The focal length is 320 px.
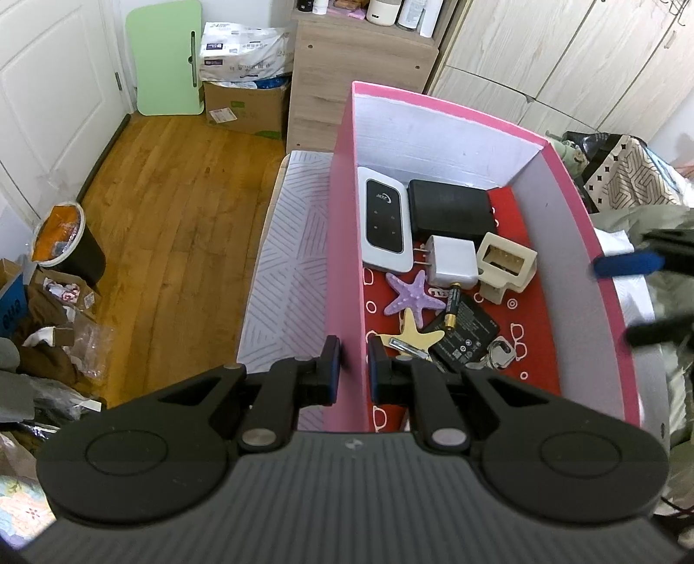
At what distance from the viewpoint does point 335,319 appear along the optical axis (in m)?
0.173

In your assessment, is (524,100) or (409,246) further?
(524,100)

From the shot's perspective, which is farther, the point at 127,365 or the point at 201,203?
the point at 201,203

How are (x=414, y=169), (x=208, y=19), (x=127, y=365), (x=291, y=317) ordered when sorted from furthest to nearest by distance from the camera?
(x=208, y=19)
(x=127, y=365)
(x=414, y=169)
(x=291, y=317)

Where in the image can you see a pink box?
(343, 260)

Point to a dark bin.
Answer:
(72, 247)

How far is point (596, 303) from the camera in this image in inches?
7.65

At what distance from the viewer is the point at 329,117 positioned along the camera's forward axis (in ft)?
3.598

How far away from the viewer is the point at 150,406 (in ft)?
0.207

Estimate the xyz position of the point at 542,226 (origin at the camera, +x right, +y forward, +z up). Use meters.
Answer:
(0.180, 0.261, 0.042)

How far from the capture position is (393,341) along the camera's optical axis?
0.733 ft

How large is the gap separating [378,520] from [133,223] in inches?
49.40

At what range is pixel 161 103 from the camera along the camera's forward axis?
1209 mm

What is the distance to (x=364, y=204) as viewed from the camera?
0.258m

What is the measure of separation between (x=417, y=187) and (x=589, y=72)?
1123 millimetres

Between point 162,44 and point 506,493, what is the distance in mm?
1579

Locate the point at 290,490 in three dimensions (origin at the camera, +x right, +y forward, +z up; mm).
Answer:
(-10, 46, -38)

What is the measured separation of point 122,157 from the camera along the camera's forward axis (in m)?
1.109

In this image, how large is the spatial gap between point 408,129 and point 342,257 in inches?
5.86
